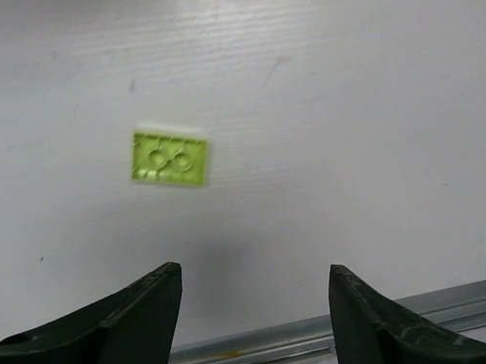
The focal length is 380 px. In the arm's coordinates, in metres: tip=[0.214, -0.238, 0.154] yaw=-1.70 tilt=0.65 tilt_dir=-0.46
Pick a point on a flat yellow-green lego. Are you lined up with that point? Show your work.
Flat yellow-green lego: pixel (169, 158)
Going straight down, the gripper lands at: (216, 201)
Error right in the image ≈ -0.032 m
Error up in the image ≈ 0.033 m
Image right, in the arm's axes = (cos(yaw), sin(yaw)) = (cos(-1.70), sin(-1.70)) = (-0.129, -0.992)
Image up, in the arm's axes = (-sin(yaw), cos(yaw)) = (0.992, -0.129)
Move = error right * image right + error up * image up = -0.032 * (-0.129, -0.992) + 0.033 * (0.992, -0.129) = (0.037, 0.027) m
Target = tip + move = (0.214, -0.238) + (0.037, 0.027) = (0.251, -0.211) m
Distance to move = sqrt(0.037^2 + 0.027^2) = 0.046 m
Lined up (within 0.02 m)? 0.046 >= 0.02, so no
